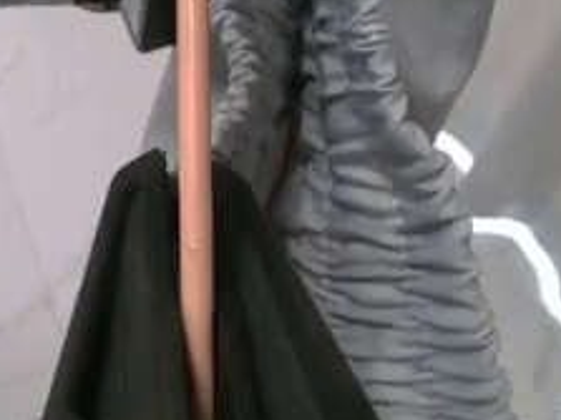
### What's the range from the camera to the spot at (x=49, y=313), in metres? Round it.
1.28m

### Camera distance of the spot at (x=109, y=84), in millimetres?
1659mm

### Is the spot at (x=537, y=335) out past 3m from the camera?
no

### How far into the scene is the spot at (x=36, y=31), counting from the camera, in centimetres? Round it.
169cm

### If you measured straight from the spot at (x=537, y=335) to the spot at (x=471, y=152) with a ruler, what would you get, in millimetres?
357mm

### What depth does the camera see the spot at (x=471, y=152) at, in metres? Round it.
1.62m

